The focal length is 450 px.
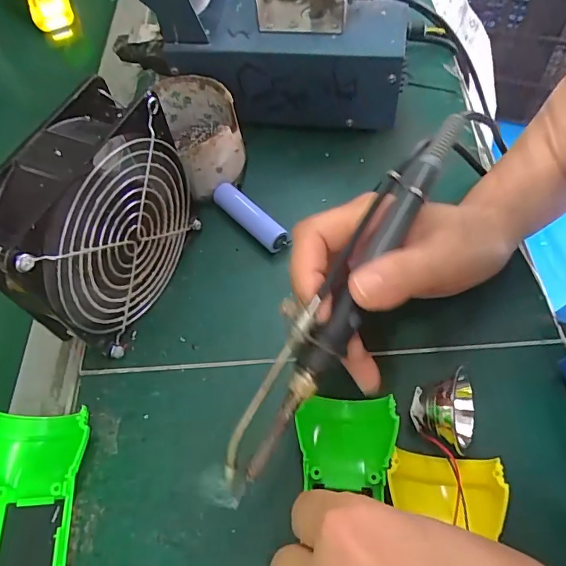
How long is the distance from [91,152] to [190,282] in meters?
0.12

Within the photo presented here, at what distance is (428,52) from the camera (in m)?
0.41

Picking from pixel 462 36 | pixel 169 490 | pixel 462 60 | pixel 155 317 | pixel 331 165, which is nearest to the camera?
pixel 169 490

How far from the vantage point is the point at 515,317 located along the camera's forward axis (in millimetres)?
282

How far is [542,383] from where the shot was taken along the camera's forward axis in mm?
264

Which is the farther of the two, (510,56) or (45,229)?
(510,56)

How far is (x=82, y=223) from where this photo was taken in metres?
0.22

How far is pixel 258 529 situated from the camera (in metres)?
0.24

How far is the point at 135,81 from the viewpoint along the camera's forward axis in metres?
0.43

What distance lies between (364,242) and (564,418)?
154 mm

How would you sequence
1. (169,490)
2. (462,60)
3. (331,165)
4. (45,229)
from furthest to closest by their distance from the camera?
(462,60) > (331,165) > (169,490) > (45,229)

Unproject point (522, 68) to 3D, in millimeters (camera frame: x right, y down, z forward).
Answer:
(624, -560, 1187)

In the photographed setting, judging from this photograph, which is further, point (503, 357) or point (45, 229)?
point (503, 357)

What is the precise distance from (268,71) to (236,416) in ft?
0.80

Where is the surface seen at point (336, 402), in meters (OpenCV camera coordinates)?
(0.031, 0.069, 0.261)

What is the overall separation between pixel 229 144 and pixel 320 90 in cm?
8.4

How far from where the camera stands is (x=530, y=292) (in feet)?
0.95

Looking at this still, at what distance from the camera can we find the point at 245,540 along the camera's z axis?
0.24m

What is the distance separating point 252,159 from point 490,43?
1092mm

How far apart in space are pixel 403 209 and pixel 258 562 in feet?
0.63

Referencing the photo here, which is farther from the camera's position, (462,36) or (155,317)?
(462,36)

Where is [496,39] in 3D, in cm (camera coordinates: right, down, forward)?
(52.3, -59.5, 111.1)

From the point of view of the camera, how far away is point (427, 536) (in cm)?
14.8
